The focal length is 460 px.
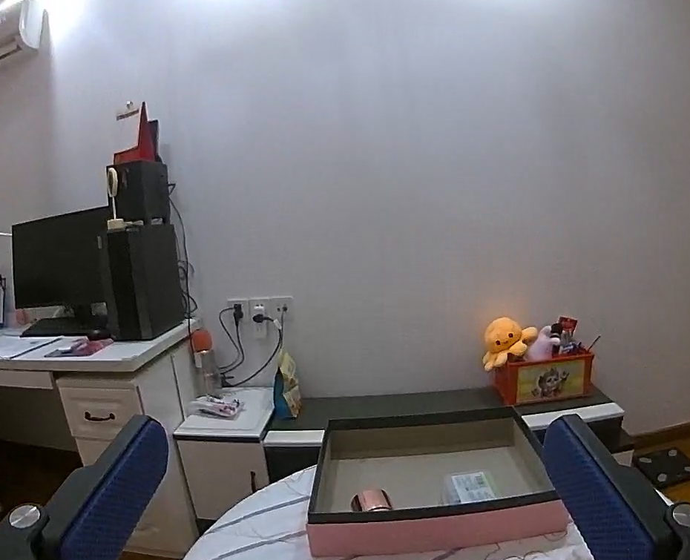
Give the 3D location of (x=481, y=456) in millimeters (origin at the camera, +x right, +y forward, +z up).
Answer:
(186, 570, -241)

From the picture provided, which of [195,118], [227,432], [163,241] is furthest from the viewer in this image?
[195,118]

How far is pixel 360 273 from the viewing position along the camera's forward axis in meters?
1.57

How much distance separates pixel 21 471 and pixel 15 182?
4.457 feet

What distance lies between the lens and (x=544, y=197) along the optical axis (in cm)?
149.7

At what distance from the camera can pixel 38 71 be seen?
5.183 feet

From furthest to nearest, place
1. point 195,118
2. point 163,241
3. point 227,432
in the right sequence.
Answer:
1. point 195,118
2. point 163,241
3. point 227,432

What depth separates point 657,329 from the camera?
4.959ft

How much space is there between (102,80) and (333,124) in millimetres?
1003

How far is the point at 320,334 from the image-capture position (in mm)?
1604

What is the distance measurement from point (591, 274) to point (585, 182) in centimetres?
33.7

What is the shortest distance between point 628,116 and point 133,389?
193.5 cm

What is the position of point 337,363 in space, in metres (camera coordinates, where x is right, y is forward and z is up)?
(-0.028, 1.612, -0.299)

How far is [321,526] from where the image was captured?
0.40 metres

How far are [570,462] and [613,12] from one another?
2024 mm

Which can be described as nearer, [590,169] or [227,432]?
[227,432]

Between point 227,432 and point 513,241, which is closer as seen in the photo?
point 227,432

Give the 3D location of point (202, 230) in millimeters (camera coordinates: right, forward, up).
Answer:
(-514, 1592, 181)

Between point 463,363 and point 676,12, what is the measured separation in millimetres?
1835

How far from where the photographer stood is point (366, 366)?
5.269ft

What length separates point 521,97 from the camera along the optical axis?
1465mm

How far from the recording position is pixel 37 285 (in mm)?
1499

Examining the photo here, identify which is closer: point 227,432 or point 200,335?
point 227,432
